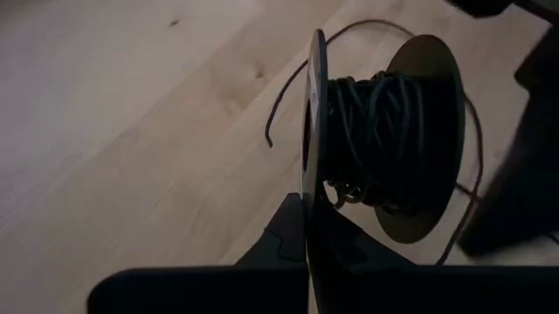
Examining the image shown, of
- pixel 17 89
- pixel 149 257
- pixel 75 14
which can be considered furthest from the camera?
pixel 75 14

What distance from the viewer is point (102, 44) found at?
180 mm

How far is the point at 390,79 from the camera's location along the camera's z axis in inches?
3.63

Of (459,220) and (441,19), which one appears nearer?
(459,220)

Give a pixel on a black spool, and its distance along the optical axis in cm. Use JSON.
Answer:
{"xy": [384, 139], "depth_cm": 8.6}

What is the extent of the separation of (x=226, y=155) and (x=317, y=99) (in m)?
0.091

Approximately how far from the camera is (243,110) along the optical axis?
0.585ft

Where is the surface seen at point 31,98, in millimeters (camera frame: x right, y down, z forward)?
(-141, -34, 158)

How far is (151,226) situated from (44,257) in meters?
0.047

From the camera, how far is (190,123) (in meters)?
0.168

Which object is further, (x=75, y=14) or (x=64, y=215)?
(x=75, y=14)

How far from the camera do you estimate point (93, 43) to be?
180 millimetres

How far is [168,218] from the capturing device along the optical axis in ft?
0.473

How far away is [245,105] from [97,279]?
4.73 inches

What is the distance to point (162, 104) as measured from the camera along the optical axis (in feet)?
0.558

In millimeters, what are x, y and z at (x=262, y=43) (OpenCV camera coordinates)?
(-14, -84, 204)

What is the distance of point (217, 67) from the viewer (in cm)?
18.8

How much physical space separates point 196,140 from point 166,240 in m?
0.057
